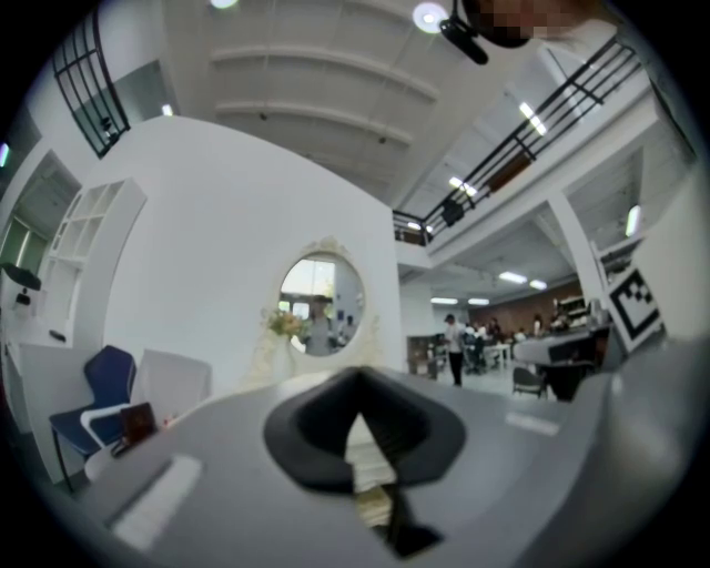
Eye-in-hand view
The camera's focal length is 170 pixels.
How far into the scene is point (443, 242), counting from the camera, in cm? Approx. 284.3 cm
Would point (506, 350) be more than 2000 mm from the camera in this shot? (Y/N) Y
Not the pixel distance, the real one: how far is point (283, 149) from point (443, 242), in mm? Approx. 2851 mm
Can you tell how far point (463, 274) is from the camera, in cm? Approx. 354.3 cm
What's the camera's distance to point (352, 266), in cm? Approx. 95.0 cm
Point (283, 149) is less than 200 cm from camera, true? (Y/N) Y
